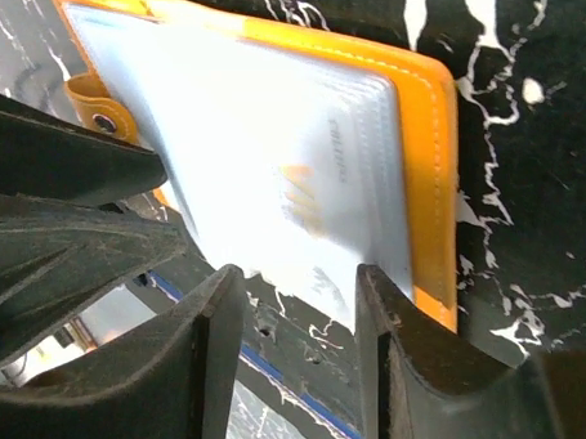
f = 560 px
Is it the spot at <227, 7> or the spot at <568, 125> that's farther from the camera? the spot at <227, 7>
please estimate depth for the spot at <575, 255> approx. 11.2 cm
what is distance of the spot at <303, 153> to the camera approx. 14.4 cm
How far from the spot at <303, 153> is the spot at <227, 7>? approx. 4.4 cm
